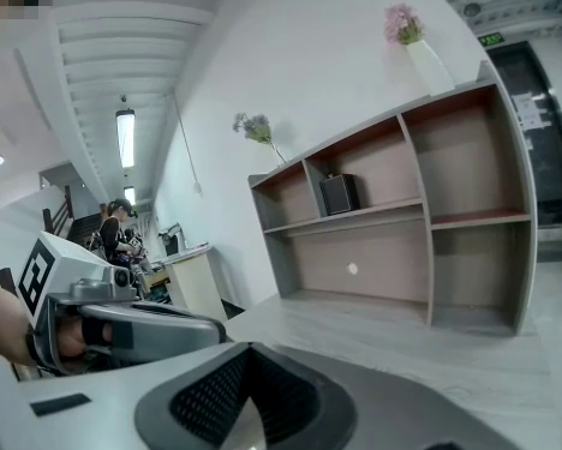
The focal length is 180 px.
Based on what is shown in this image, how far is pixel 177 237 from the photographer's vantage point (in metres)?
2.204

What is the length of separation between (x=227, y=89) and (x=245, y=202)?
711mm

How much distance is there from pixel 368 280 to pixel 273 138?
712 mm

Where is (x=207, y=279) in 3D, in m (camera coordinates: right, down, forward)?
(-0.559, 0.407, 1.262)

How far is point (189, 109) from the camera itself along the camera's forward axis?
4.485ft

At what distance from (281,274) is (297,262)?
94mm

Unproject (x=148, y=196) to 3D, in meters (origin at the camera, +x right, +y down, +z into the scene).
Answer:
(-2.555, -0.650, 3.006)

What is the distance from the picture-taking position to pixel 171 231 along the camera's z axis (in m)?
2.188

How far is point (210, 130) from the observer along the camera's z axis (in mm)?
1196

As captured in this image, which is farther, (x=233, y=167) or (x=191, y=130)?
(x=191, y=130)

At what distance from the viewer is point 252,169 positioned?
3.201ft

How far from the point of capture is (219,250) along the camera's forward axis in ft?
4.907

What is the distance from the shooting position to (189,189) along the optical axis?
66.56 inches

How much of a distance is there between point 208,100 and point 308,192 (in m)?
1.071

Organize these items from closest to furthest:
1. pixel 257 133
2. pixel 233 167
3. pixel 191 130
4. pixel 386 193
1. pixel 386 193
2. pixel 257 133
3. pixel 233 167
4. pixel 191 130

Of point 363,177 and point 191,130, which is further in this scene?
point 191,130

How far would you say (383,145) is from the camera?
19.72 inches

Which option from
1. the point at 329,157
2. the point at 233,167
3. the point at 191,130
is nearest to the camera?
the point at 329,157

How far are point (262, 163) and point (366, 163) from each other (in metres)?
0.522

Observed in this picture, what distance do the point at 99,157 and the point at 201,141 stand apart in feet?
6.462

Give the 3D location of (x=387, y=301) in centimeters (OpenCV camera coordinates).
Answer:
(36.2, 24.1, 54.4)

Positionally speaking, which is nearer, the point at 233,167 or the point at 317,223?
the point at 317,223

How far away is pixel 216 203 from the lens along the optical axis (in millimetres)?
1346
